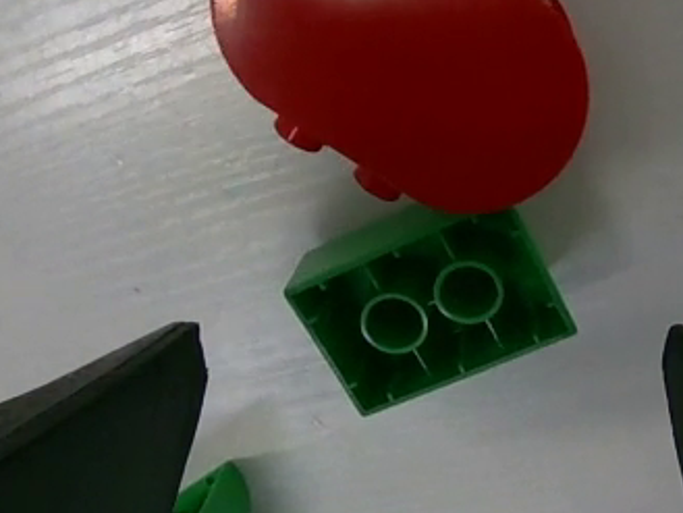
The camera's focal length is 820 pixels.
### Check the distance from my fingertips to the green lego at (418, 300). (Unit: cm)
Roughly 1.0 centimeters.

